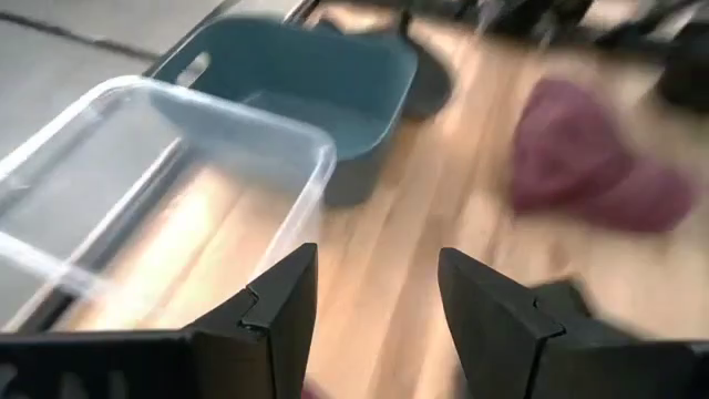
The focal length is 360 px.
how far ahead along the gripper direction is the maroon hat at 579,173 Roughly 0.282 metres ahead of the tips.
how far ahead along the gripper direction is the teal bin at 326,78 Roughly 0.420 metres ahead of the tips.
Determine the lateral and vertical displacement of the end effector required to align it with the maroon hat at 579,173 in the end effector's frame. Go 0.233 metres right and 0.048 metres down.
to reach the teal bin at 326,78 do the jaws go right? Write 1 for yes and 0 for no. 0
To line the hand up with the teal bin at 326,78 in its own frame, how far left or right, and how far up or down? The gripper should go 0.054 metres left and 0.048 metres up.
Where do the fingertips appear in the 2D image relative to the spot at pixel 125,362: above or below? In the 2D image, the fingertips are above the spot at pixel 125,362.
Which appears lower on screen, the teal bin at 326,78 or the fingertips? In the photo, the fingertips appear lower than the teal bin at 326,78.
